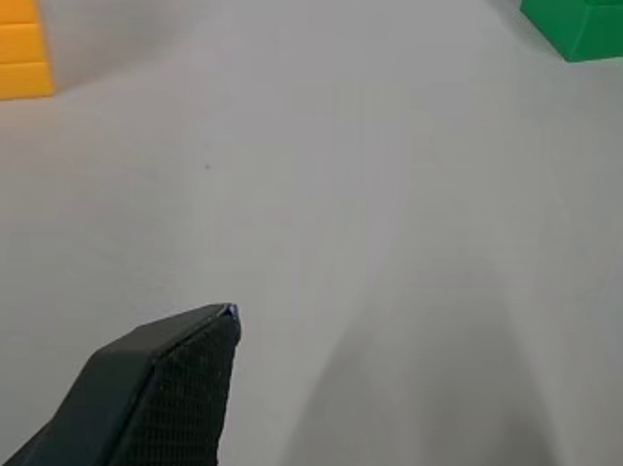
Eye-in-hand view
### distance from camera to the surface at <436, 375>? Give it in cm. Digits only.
13.0

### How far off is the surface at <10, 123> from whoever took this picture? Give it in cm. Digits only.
17.0

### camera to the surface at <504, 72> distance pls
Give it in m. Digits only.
0.203

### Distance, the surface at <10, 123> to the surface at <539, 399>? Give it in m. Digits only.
0.127

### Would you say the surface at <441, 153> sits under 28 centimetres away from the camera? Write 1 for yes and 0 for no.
1

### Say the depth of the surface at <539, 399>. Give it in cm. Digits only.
12.7

